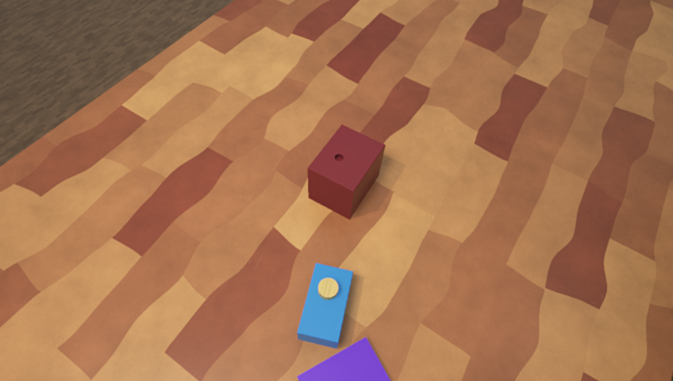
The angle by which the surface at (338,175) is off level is 0°.
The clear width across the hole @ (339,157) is 0.009 m.
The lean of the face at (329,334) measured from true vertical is 90°.
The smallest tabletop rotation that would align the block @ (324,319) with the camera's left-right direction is 78°.
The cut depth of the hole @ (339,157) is 0.005 m.
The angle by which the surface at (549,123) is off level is 0°.
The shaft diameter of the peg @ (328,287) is 0.018 m.
